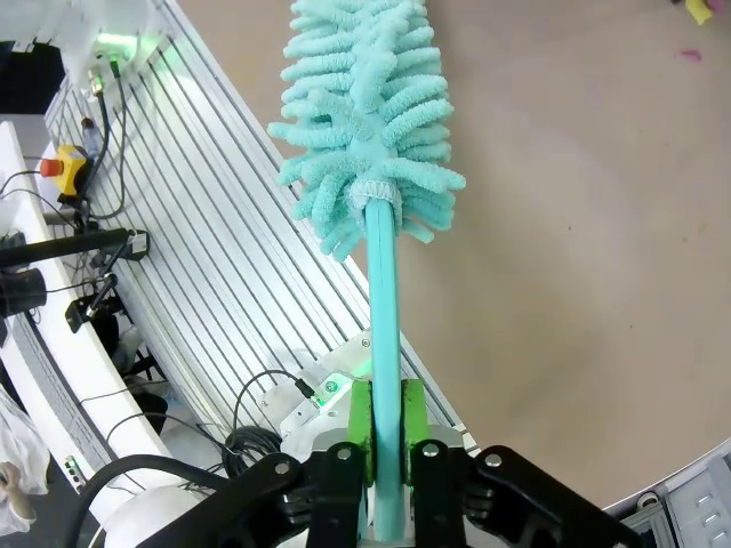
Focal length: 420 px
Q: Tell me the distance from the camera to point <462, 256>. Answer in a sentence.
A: Its depth is about 34.8 cm.
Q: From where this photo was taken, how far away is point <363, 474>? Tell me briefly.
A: Roughly 9.7 cm.
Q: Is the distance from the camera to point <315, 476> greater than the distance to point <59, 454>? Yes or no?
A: No
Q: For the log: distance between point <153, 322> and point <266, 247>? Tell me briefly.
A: Close to 32.5 cm.
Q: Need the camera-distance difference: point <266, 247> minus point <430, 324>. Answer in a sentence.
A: Depth difference is 22.3 cm.
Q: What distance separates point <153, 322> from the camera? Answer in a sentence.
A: I'd estimate 74.5 cm.
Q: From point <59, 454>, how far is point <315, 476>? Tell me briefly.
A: Estimated: 117.1 cm.
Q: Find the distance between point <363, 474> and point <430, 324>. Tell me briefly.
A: approx 28.7 cm
